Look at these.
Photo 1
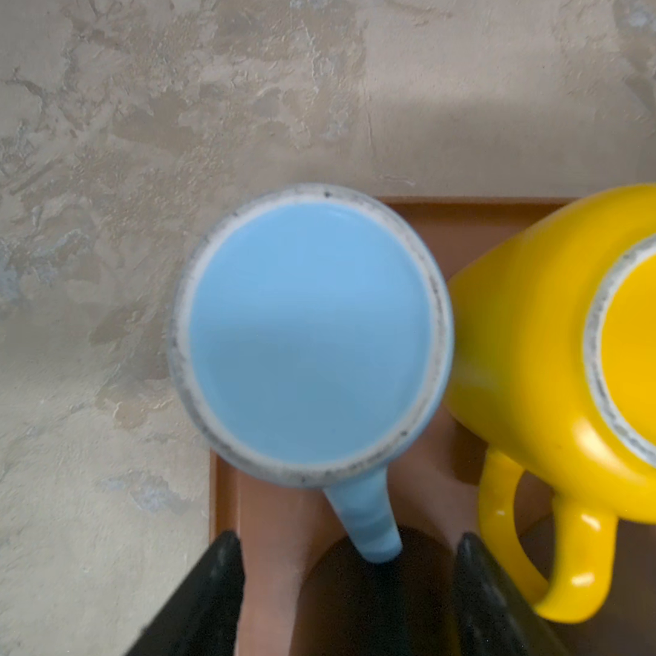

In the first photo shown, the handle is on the right.
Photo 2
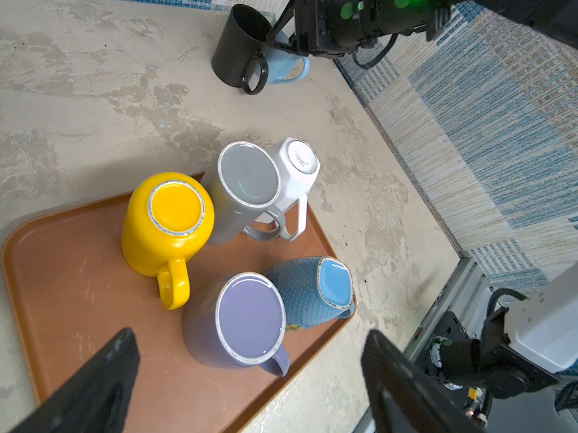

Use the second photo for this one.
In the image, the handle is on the left.
